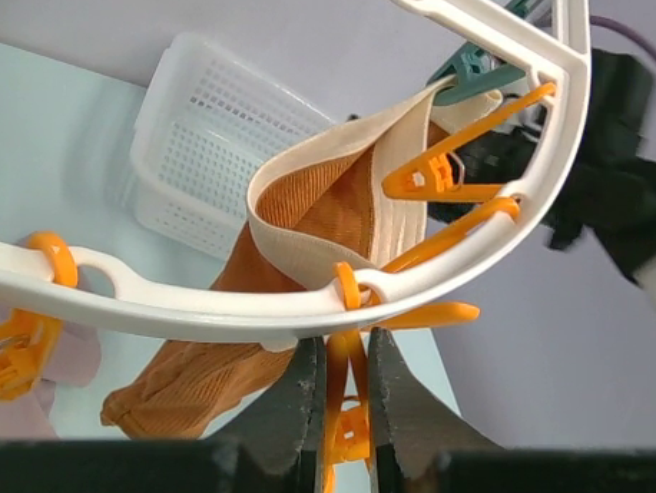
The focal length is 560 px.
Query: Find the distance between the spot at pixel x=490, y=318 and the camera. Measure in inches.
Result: 32.2in
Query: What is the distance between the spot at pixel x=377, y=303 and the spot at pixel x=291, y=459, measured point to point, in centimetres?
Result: 7.3cm
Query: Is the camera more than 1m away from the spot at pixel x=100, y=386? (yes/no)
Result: no
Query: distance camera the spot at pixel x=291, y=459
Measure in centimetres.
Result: 7.1cm
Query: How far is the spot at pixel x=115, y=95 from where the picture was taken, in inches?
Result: 27.2in
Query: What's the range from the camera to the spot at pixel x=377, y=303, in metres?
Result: 0.141m
